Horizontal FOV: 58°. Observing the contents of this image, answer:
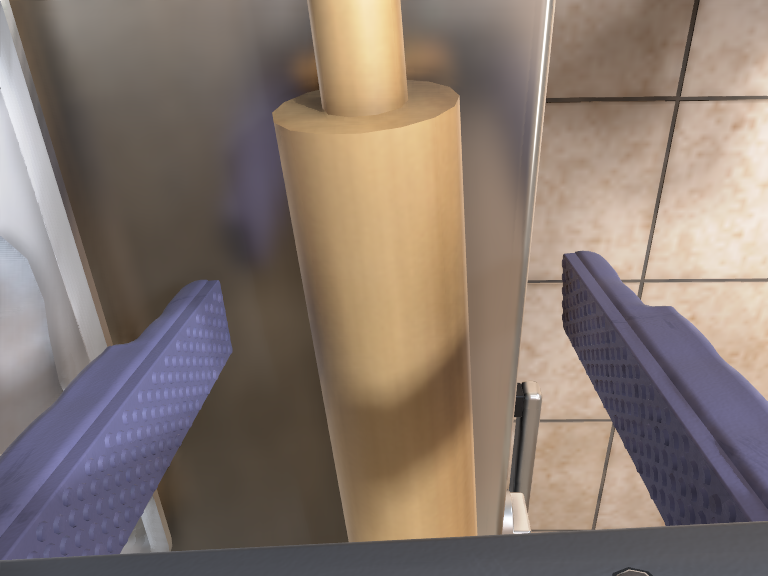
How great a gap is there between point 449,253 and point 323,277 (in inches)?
1.32

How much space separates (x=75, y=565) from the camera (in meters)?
0.078

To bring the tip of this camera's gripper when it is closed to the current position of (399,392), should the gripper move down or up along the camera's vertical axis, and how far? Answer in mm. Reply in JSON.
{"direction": "down", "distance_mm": 25}

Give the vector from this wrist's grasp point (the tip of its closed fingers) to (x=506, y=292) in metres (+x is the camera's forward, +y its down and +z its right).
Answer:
(0.025, -0.003, 0.039)

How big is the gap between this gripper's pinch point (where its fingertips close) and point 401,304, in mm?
29

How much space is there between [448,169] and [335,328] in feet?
0.172

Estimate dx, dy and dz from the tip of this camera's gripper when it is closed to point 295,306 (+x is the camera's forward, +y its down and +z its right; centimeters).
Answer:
(2.9, 0.2, -3.3)

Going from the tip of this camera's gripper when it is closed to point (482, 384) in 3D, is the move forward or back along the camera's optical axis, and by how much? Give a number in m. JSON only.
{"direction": "forward", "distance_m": 0.045}

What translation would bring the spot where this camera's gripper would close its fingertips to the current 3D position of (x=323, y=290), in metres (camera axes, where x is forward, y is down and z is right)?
(-0.025, -0.004, -0.018)

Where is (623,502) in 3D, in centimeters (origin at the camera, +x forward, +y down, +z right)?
(153.1, 47.4, 53.0)

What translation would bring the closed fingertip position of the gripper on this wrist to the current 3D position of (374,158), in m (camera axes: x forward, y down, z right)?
(-0.049, -0.034, -0.005)

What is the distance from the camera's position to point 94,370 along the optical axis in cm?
15.2

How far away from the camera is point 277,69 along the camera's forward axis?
19.7 centimetres

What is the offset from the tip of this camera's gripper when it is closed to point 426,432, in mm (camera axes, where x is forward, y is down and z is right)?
(-6, 38, 10)

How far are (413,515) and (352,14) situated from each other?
14.8 centimetres

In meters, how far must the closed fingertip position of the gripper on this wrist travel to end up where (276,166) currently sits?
0.055

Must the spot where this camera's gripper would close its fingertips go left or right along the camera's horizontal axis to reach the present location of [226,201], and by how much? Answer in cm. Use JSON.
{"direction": "left", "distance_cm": 5.2}

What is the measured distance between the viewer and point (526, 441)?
0.607 metres

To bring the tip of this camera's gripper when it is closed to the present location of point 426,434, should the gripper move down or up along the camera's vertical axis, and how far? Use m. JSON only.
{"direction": "down", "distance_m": 0.038}

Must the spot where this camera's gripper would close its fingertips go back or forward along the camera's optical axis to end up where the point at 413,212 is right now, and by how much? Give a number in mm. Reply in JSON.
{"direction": "back", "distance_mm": 40}
